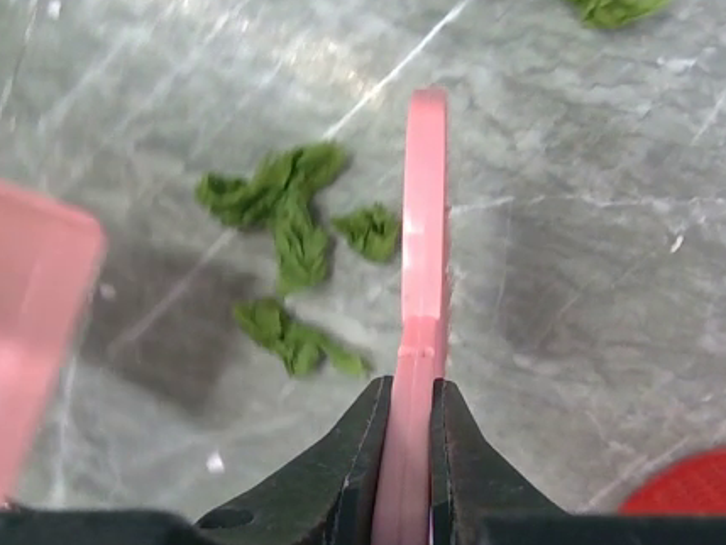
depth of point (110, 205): 14.1 inches
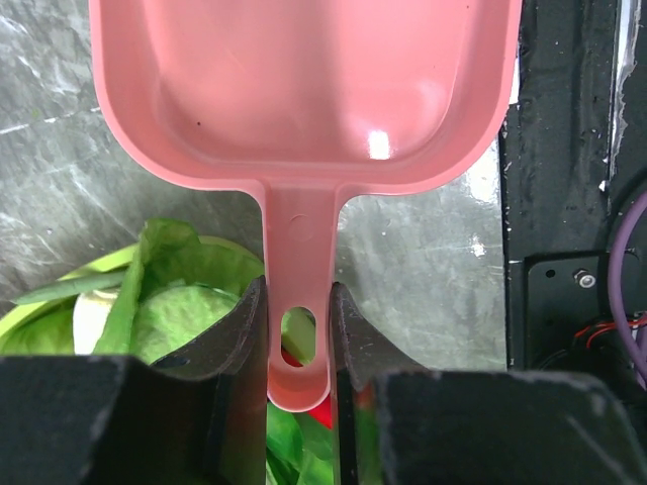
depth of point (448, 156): 5.4 inches
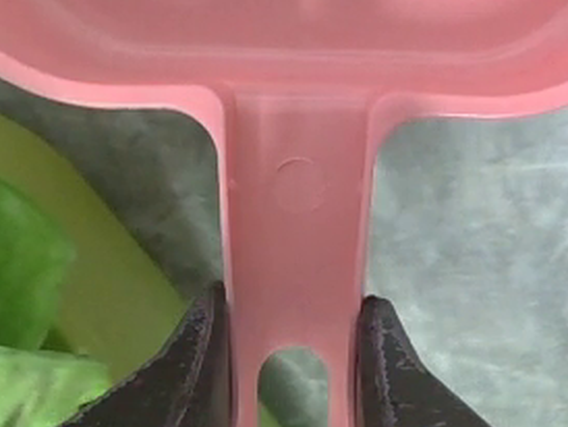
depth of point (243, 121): 5.3 inches
